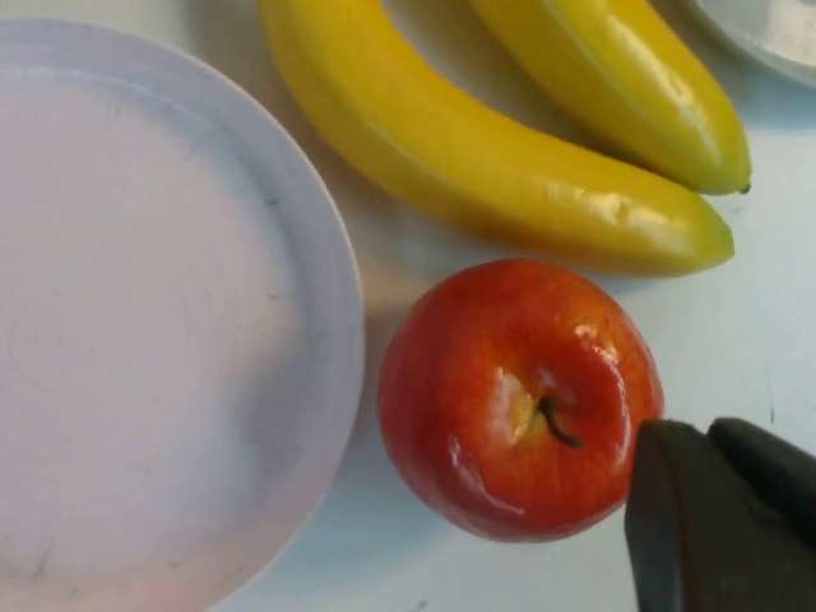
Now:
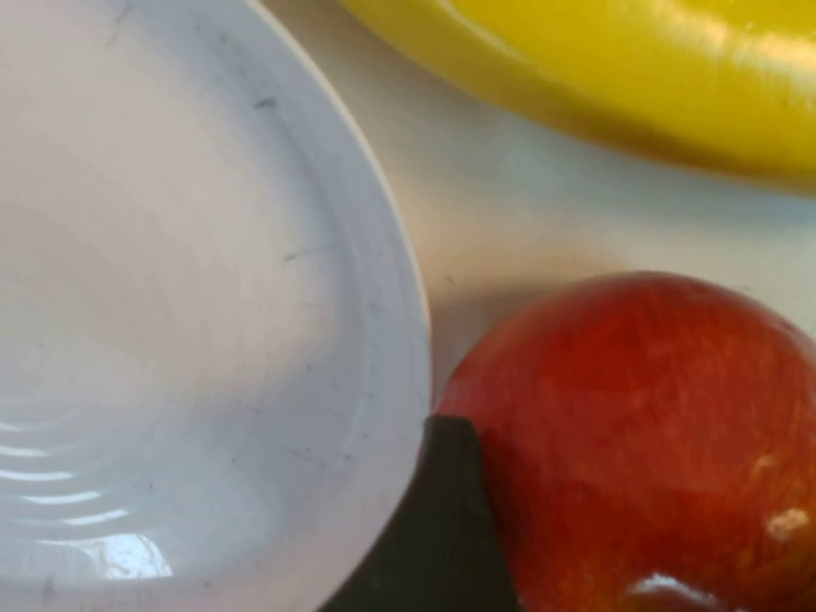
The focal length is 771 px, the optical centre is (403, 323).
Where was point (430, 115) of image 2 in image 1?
[364, 219]
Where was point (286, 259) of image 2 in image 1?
[269, 299]
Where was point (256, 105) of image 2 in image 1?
[266, 203]
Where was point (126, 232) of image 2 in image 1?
[170, 274]
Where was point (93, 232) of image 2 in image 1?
[148, 272]
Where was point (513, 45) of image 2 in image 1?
[418, 160]
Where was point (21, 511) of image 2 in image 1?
[35, 488]
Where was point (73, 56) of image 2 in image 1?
[162, 166]
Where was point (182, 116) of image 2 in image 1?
[221, 206]
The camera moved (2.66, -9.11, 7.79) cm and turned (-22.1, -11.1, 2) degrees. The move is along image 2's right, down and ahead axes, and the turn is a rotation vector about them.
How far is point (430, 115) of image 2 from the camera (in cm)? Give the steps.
Match in image 1: (364, 219)
Lens distortion: small
Corrected for the turn = (364, 219) rotated by (22.1, 11.1, -2) degrees = (511, -123)
Disparity in y = -123 - 115 = -238 px
Pixels from centre = -123 - 323 = -446 px
Depth = (focal length * move down - pixels from centre * move ahead) / disparity = (771 * (-9.11) - (-446) * 7.79) / (-238) = (-7023.81 - (-3474.34)) / (-238) = -3549.47 / (-238) = 14.9 cm
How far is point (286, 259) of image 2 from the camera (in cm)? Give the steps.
Match in image 1: (269, 299)
Lens distortion: small
Corrected for the turn = (269, 299) rotated by (22.1, 11.1, -2) degrees = (410, -14)
Disparity in y = -14 - 259 = -273 px
Pixels from centre = -14 - 323 = -337 px
Depth = (focal length * move down - pixels from centre * move ahead) / disparity = (771 * (-9.11) - (-337) * 7.79) / (-273) = (-7023.81 - (-2625.23)) / (-273) = -4398.58 / (-273) = 16.1 cm
